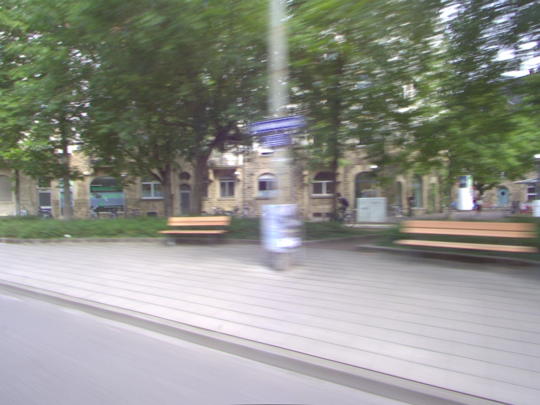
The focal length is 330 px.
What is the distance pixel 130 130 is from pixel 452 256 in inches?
364

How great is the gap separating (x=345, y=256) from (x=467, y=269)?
245cm

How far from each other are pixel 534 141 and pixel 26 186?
36.9 metres

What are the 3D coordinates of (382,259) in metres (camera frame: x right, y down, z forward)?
(2.48, 1.21, 7.26)

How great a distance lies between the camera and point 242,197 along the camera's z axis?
2937 centimetres

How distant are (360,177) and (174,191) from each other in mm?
17264

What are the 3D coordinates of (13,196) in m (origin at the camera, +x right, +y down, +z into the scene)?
(-20.87, -0.48, 26.90)

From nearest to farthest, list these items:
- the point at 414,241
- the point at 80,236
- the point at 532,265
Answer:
the point at 532,265, the point at 414,241, the point at 80,236

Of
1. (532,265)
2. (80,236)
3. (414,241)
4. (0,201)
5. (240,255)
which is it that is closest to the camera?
(532,265)

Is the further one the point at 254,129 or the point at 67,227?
the point at 67,227

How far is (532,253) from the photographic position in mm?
6248

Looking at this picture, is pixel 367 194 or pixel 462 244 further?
pixel 367 194

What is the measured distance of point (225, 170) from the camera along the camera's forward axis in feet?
96.8

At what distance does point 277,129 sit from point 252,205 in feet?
74.7

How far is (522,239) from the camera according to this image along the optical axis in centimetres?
582

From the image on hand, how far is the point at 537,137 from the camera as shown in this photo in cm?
2014

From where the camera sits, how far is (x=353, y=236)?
10.8 metres

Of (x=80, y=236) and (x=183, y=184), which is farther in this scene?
(x=183, y=184)

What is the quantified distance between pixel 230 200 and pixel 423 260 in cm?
2347

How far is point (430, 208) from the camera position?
29095 mm

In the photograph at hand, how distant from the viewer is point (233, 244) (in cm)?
991

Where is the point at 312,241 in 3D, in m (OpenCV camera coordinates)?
(1.22, 1.08, 9.45)

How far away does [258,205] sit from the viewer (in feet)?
94.8
